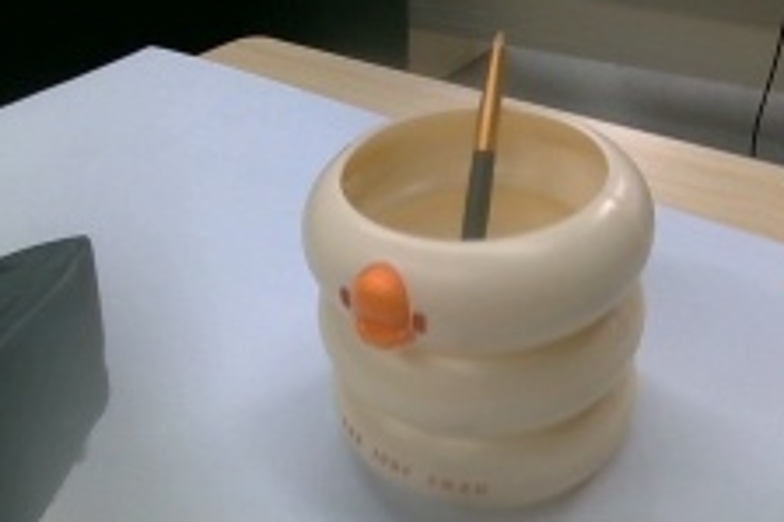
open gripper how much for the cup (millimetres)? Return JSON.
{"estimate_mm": 95}
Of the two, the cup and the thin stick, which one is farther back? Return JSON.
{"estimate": "thin stick"}
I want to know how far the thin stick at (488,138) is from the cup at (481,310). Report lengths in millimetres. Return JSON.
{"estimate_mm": 69}
